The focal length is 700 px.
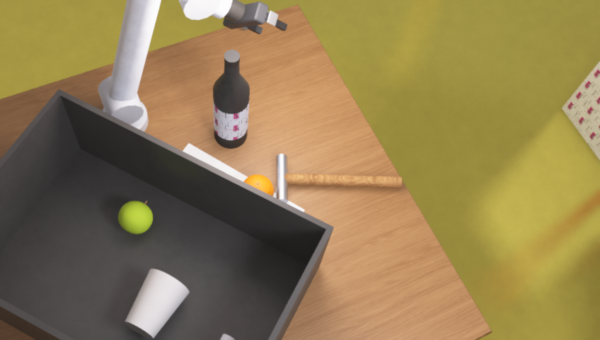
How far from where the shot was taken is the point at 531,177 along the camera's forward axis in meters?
2.60

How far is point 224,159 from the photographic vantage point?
157.0 centimetres

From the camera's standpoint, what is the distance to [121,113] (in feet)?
4.84

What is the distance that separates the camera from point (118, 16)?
9.024 ft

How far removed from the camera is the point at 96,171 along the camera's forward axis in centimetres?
152.2

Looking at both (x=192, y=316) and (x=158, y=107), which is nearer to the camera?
(x=192, y=316)

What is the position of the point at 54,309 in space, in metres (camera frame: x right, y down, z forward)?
(-0.486, 0.276, 1.379)

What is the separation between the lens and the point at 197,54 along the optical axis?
1.69m

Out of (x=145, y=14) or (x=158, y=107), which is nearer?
(x=145, y=14)

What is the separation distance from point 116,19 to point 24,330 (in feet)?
5.59

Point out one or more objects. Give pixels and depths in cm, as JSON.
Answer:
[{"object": "cup", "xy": [156, 303], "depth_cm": 132.1}, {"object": "hammer", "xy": [325, 179], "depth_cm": 154.2}, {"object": "bottle", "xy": [231, 104], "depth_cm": 141.8}]

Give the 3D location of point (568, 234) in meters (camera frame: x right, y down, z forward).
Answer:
(0.969, 0.231, 2.508)

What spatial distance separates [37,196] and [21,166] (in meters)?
0.14

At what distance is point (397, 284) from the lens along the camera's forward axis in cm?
147.5

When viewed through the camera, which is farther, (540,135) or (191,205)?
(540,135)

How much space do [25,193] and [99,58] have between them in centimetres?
135.6

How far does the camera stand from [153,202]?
1502 millimetres

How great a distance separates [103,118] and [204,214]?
30.6 centimetres
